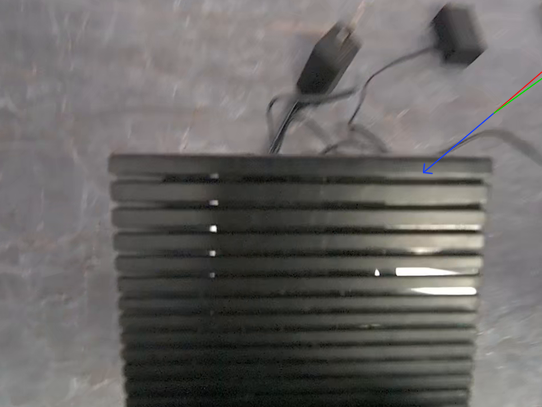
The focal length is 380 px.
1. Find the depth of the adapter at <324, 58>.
0.29 meters
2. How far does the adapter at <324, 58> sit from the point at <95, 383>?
0.25 meters
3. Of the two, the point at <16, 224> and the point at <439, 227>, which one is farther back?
the point at <16, 224>
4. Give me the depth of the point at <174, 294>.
0.07 meters
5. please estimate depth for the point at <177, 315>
0.07 meters
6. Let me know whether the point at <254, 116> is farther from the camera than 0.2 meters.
yes
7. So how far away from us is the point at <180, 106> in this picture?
0.30 meters
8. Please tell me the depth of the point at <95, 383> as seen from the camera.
0.23 meters
